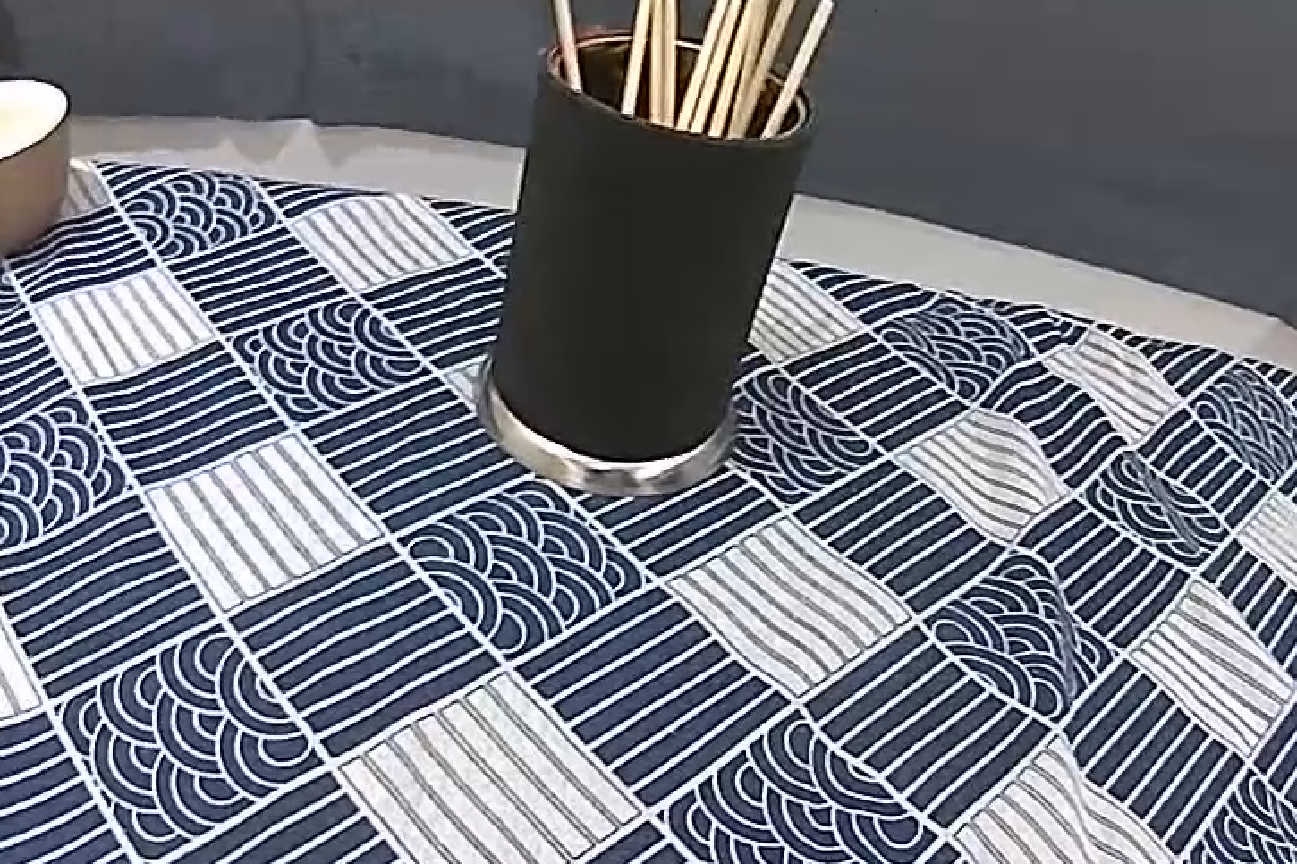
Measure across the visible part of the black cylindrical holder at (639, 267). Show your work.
Real size ≈ 9.8 cm
Opposite edges: (512, 238), (756, 302)
Size in the image = √((756 − 512)² + (302 − 238)²) = 252 px
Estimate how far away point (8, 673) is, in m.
0.330
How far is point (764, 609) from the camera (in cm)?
43.9
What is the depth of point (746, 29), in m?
0.409
